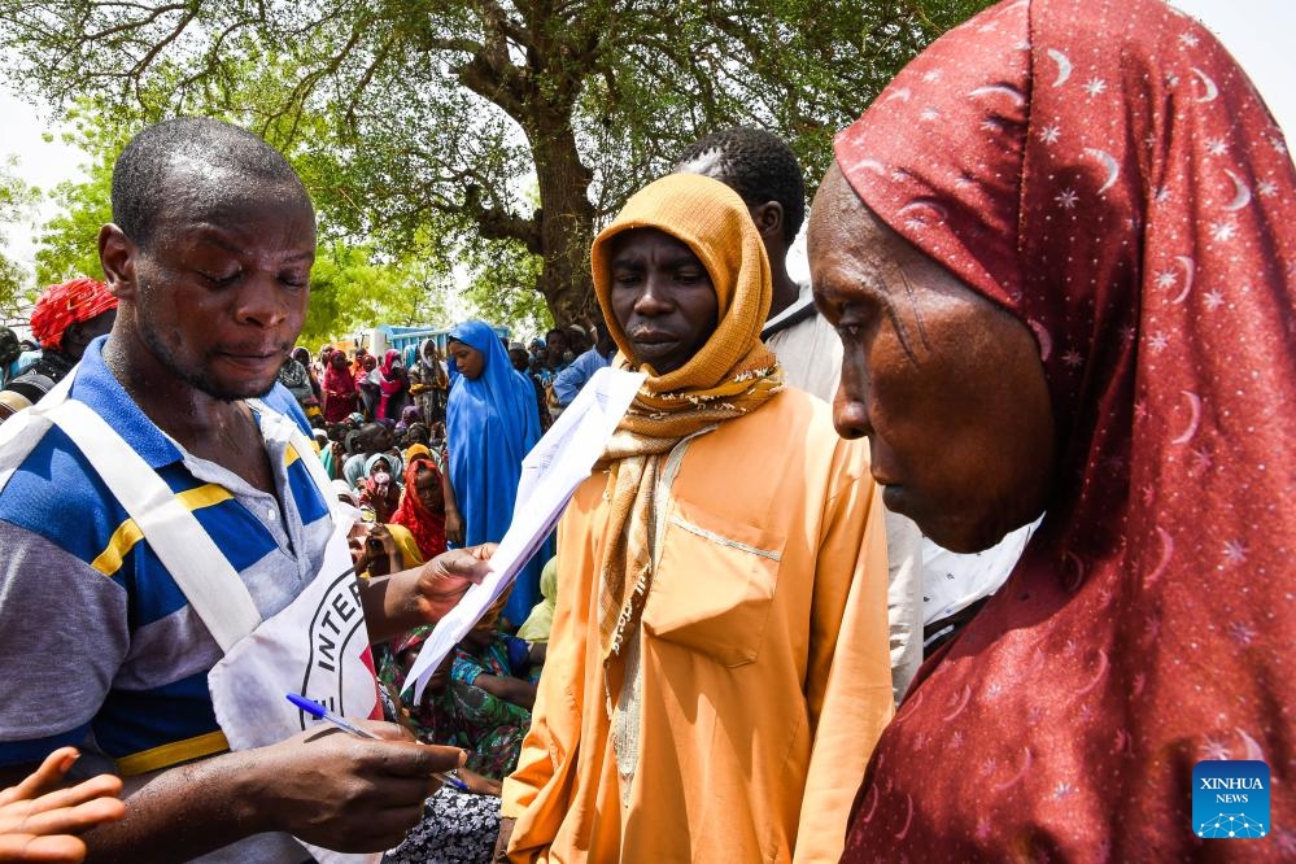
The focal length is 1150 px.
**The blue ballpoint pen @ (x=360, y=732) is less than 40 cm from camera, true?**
no

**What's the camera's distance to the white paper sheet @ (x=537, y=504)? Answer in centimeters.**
87.2

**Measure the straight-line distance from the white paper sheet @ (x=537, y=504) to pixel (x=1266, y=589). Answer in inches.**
20.3

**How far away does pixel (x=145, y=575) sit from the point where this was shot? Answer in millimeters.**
771

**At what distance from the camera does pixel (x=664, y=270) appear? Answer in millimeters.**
1112

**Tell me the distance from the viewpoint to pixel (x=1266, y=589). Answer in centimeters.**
49.3

